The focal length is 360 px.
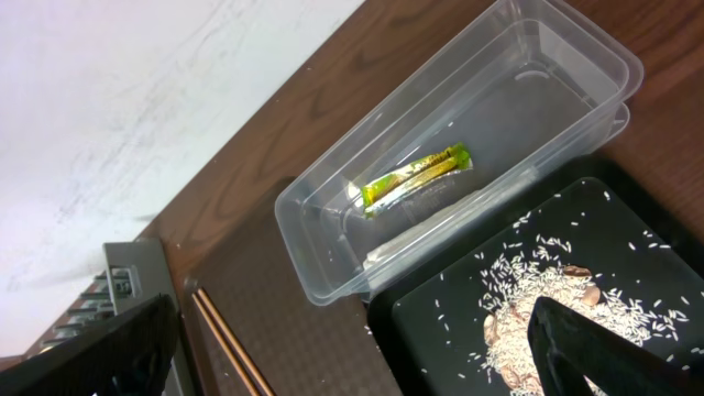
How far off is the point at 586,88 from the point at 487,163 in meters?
0.11

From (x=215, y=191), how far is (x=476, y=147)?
17.30 inches

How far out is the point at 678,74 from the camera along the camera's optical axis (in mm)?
301

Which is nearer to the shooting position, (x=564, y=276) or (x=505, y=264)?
(x=564, y=276)

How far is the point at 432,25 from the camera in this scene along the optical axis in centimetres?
44.3

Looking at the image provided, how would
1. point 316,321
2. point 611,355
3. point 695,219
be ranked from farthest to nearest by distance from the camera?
1. point 316,321
2. point 695,219
3. point 611,355

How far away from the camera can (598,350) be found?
0.215ft

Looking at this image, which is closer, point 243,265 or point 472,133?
point 472,133

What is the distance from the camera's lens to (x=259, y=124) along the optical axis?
0.59 m

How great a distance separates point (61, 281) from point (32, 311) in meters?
0.14

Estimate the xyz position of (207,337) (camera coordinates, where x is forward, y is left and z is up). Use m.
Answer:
(0.556, 0.221, -0.220)

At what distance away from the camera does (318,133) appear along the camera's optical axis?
0.51 metres

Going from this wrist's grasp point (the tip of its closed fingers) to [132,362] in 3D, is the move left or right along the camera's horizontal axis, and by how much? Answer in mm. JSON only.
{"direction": "left", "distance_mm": 50}

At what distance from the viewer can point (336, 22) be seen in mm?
523

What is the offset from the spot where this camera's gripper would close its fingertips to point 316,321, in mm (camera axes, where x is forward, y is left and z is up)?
(358, 41, -124)

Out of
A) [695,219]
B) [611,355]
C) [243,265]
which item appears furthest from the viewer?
[243,265]

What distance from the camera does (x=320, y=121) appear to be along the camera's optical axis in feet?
1.69

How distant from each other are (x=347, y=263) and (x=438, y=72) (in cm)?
23.3

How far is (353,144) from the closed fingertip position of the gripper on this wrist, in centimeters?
29.3

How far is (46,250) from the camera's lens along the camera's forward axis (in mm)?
651

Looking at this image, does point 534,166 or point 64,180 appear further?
point 64,180

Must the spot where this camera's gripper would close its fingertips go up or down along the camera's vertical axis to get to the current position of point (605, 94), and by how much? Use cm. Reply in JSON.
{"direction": "up", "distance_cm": 11.5}

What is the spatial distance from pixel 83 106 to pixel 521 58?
53.5 centimetres

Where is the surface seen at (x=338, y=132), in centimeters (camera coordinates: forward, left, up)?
(49.3, 1.5, 8.8)

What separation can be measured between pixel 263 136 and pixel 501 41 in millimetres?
374

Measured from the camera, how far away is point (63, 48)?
0.40 m

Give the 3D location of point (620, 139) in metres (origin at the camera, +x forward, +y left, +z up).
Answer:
(0.314, -0.242, 0.051)
